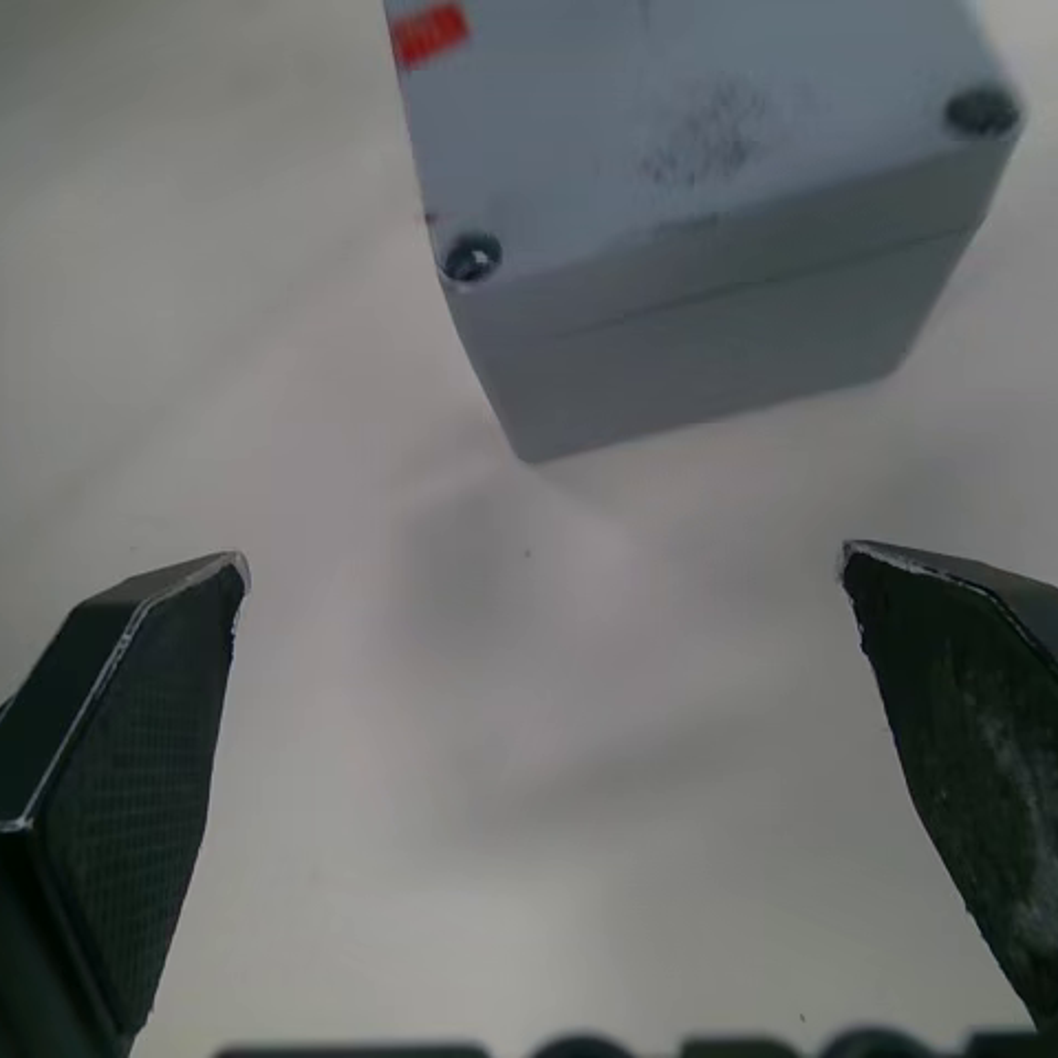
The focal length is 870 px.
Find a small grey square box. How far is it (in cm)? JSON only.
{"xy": [706, 208], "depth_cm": 10.4}
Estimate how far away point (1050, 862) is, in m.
0.067
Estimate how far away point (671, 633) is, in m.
0.141
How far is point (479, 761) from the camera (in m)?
0.141
